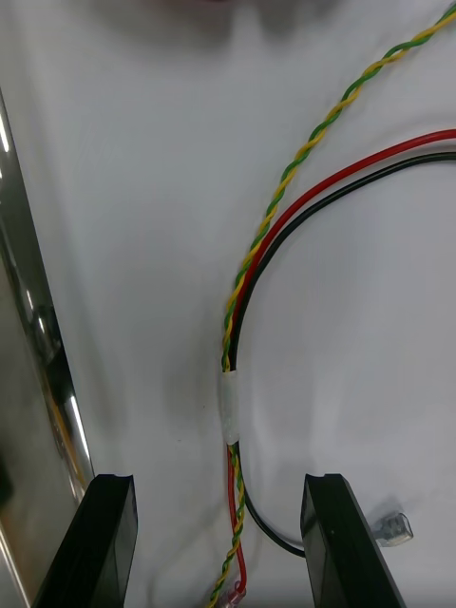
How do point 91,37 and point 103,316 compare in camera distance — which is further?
point 103,316

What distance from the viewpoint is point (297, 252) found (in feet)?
0.319

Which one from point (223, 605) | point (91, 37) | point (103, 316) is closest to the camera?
point (91, 37)

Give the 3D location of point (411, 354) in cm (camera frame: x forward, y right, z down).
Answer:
(10.4, 5.4, 1.4)

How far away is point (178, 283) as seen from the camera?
102 mm

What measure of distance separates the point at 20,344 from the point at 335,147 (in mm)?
96

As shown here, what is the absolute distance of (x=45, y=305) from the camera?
0.106 m

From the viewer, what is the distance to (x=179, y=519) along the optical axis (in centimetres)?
12.8

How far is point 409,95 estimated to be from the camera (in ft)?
0.278

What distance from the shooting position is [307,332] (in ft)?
0.341

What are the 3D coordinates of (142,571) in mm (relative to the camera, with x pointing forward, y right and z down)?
(137, -29, 99)

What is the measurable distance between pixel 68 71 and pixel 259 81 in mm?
45

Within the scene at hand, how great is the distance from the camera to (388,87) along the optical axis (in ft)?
0.278

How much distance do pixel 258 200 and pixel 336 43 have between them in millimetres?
38

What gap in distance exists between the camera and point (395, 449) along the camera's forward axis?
114mm

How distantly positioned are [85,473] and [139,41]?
0.406ft

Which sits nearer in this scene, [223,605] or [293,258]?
[293,258]

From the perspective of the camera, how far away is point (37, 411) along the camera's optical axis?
10.7 cm

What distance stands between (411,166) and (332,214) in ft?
0.069

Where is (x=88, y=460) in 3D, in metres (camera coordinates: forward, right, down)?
(0.122, -0.043, 0.051)

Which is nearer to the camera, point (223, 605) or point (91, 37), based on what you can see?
point (91, 37)

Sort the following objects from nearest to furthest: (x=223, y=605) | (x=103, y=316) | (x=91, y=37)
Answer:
(x=91, y=37) < (x=103, y=316) < (x=223, y=605)

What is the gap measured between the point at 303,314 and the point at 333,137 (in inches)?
1.77
